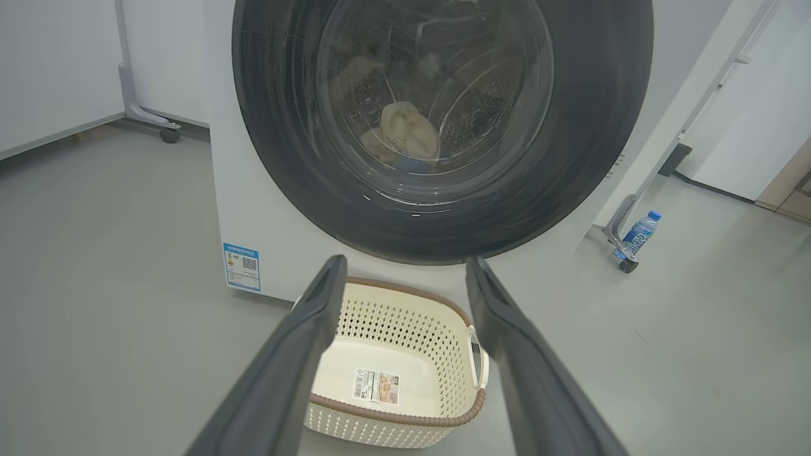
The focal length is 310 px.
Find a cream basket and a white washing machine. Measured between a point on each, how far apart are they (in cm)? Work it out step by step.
Cream basket: at (407, 333), depth ≈ 59.2 cm
White washing machine: at (423, 121), depth ≈ 49.9 cm
Offset in the image plane ≈ 38.1 cm
Depth offset = 59.2 - 49.9 = 9.3 cm
Straight-line distance = sqrt(offset in the image plane^2 + depth offset^2) = sqrt(38.1^2 + 9.3^2) = 39.2 cm
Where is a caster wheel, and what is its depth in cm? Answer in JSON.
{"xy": [170, 135], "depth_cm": 106.2}
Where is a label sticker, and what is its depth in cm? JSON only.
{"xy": [241, 257], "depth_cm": 55.9}
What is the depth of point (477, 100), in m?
0.435
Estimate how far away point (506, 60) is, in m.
0.381
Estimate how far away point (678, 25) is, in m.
0.322
